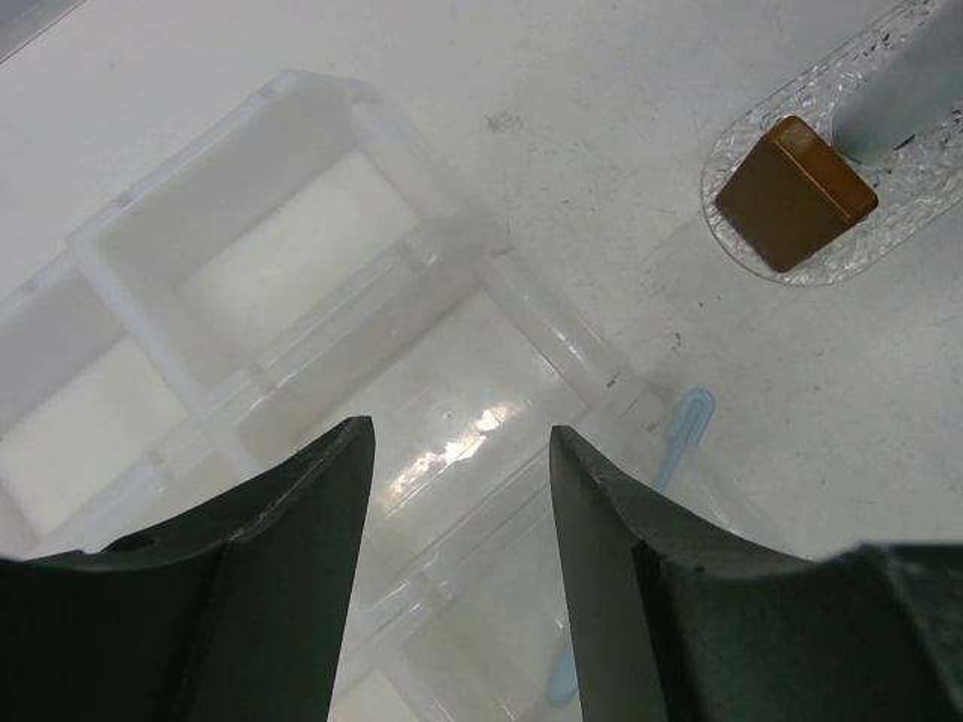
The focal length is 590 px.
**The sparkly oval tray near column 918, row 181, left of the hand or right of it?**
right

